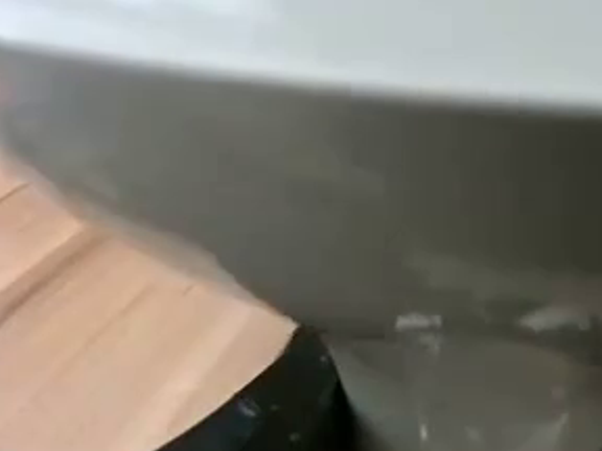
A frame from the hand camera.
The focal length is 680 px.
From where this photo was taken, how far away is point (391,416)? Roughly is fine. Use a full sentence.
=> From the lens, point (391,416) is about 7 cm away.
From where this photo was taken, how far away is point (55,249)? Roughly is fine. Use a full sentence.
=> From the lens, point (55,249) is about 26 cm away.
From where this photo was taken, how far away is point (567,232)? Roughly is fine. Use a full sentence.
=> From the lens, point (567,232) is about 4 cm away.
